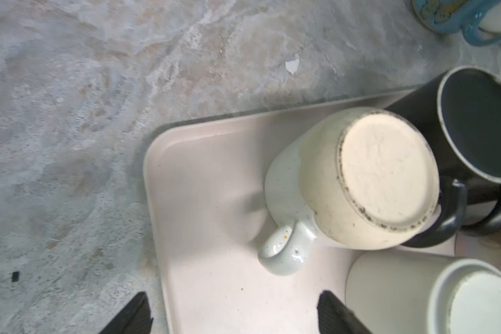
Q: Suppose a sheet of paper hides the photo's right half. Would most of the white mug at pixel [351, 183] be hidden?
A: Yes
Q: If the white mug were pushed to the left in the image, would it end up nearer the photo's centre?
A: Yes
